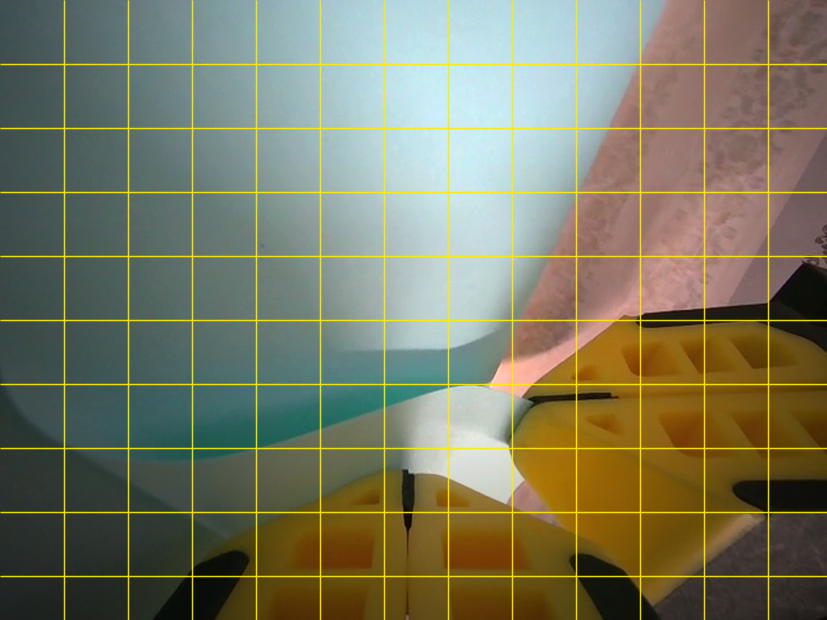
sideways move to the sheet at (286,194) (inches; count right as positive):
-0.5
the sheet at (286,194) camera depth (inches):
2.1
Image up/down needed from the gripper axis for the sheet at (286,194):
up
